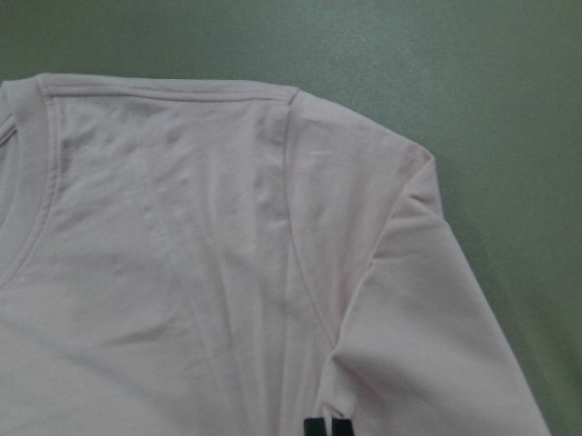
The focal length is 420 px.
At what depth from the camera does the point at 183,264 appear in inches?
7.70

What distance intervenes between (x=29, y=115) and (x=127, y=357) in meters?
0.135

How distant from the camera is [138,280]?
19.7cm

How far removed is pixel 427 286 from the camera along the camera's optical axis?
177 mm

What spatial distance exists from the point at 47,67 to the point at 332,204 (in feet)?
0.557

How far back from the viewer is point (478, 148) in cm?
19.1

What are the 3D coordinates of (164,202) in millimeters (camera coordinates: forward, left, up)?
(202, 62, 7)

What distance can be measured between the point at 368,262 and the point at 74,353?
142 millimetres

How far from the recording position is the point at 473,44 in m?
0.200

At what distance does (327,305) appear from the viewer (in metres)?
0.185

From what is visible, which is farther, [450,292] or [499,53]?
[499,53]

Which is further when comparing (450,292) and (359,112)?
(359,112)

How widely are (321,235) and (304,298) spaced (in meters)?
0.029

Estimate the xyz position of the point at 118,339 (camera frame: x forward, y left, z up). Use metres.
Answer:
(0.193, 0.080, -0.056)

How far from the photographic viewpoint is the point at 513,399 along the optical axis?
159mm

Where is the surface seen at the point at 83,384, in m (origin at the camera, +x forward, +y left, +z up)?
(0.192, 0.095, -0.077)

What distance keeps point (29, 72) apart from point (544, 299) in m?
0.276

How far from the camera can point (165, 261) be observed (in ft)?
0.646

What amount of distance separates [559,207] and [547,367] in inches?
2.67

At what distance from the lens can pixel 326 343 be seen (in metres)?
0.182
